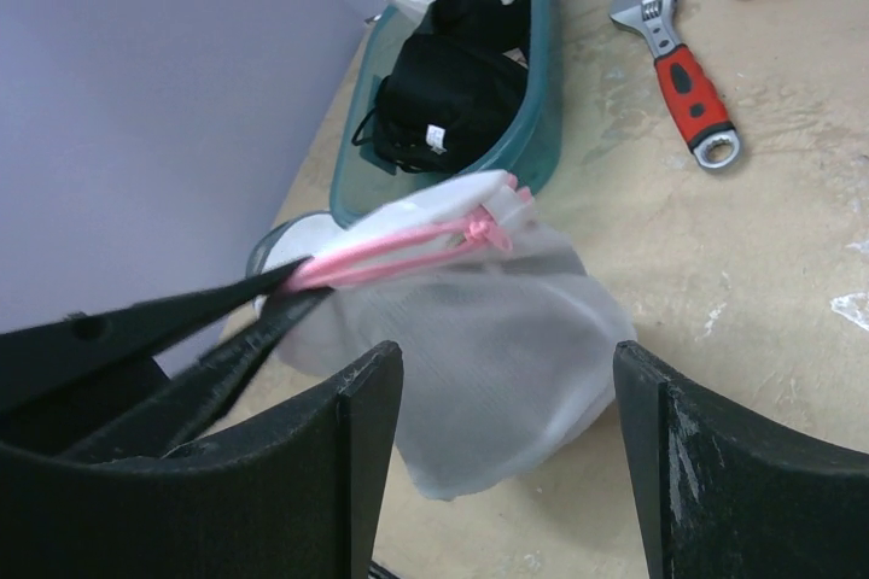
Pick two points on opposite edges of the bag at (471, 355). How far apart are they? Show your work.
True size ≈ 13.5 cm
Opposite edges: (360, 222), (552, 452)
Apparent size = √((552 − 360)² + (452 − 222)²) = 300 px
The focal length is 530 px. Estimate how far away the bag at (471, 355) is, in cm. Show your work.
Distance = focal length × true size ÷ apparent size = 530 × 13.5 ÷ 300 = 23.9 cm
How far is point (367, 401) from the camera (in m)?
0.113
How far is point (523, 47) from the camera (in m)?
0.506
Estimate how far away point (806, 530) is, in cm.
5.5
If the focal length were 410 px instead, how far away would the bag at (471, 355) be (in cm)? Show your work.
Distance = focal length × true size ÷ apparent size = 410 × 13.5 ÷ 300 = 18.4 cm
